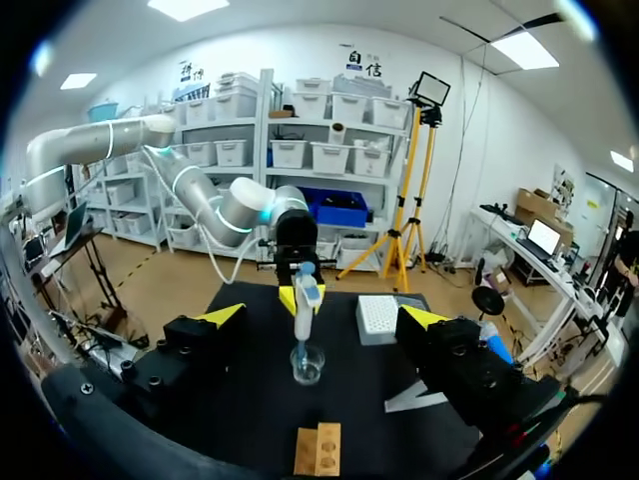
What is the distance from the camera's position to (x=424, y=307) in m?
0.55

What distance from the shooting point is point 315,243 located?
1.176 ft

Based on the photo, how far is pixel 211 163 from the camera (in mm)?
1672

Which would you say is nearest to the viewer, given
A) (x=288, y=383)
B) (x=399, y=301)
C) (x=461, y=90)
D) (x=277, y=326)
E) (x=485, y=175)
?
(x=288, y=383)

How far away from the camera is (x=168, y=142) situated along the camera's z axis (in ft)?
1.47

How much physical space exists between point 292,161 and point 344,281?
116.4 centimetres

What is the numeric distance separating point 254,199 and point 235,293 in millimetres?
340

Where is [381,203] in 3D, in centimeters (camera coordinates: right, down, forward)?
(63.4, -32.5, 222.5)

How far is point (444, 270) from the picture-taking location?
7.233 feet

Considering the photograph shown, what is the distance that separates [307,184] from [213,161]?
1.00 meters

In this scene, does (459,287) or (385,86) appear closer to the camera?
(385,86)

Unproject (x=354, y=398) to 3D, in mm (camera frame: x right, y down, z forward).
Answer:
(66, 346, 339)

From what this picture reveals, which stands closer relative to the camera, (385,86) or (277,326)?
(277,326)

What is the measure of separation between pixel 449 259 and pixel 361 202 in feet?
4.94

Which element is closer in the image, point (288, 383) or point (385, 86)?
point (288, 383)

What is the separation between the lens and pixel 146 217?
2.09 m

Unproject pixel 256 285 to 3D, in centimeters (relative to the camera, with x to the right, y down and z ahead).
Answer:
(-22.2, 17.1, 65.4)

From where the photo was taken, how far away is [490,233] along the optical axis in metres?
2.15

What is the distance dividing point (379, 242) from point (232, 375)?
60.95 inches

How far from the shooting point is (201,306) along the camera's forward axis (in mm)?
1412

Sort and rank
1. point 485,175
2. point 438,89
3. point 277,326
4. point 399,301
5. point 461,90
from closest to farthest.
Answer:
point 277,326 < point 399,301 < point 438,89 < point 461,90 < point 485,175

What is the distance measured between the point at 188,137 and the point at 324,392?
263.9cm

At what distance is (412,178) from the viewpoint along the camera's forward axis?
6.709 feet
